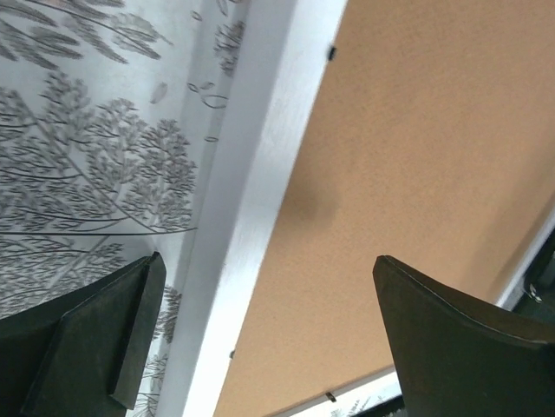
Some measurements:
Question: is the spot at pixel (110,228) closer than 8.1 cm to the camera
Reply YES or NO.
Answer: NO

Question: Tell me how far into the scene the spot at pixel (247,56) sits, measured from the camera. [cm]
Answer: approx. 12.4 cm

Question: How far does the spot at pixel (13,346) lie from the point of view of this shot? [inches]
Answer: approx. 2.5 in

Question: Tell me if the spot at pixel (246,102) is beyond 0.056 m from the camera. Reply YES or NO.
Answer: YES

